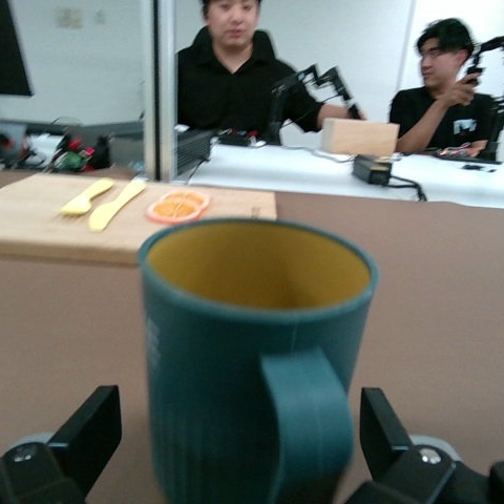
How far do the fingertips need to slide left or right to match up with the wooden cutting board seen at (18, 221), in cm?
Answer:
22.4 left
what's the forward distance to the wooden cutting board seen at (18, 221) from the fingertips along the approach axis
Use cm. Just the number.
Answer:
22.4
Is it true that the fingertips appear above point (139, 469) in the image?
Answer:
yes
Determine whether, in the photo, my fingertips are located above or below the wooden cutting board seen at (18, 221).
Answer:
below
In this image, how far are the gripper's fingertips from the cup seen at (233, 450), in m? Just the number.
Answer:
0.048
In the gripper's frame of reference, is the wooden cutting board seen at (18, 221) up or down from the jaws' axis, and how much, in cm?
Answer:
7.6 up
